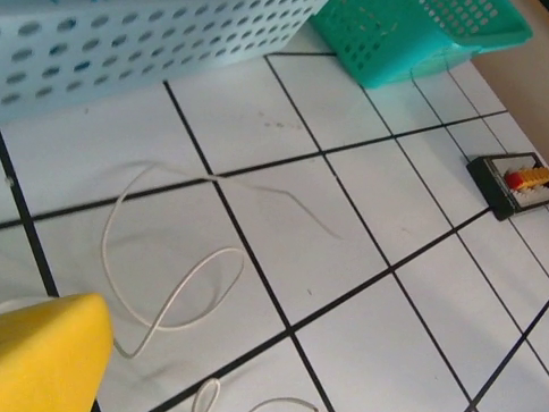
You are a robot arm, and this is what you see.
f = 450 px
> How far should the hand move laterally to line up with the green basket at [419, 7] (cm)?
right: 6.9 centimetres
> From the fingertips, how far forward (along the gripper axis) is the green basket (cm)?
approx. 28.9 centimetres
